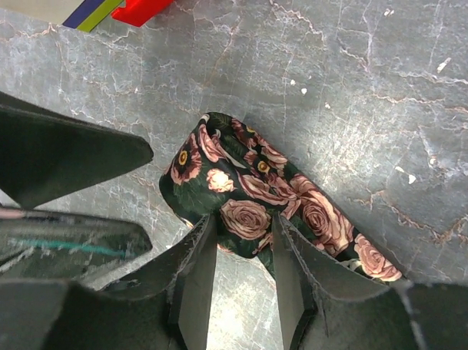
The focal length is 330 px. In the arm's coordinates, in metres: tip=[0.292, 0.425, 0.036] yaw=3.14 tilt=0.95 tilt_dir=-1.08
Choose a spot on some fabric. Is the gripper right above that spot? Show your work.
Fabric: at (229, 178)
Where the gripper would land: (243, 222)
Offset right in the picture ≈ 0.000 m
Offset up in the picture ≈ 0.021 m
Picture right, in the arm's axes = (cos(yaw), sin(yaw)) = (cos(3.14), sin(3.14)) = (-1.000, 0.002)
Picture up, in the arm's axes = (-sin(yaw), cos(yaw)) = (-0.002, -1.000)
Move = offset right × picture right + offset up × picture up = 0.000 × (-1.000, 0.002) + 0.021 × (-0.002, -1.000) = (0.000, -0.021) m
Goal = tip + move = (0.292, 0.425) + (0.000, -0.021) = (0.292, 0.404) m
Distance to move = √(0.000² + (-0.021)²) = 0.021 m
Lined up (within 0.02 m)? 0.021 ≥ 0.02, so no
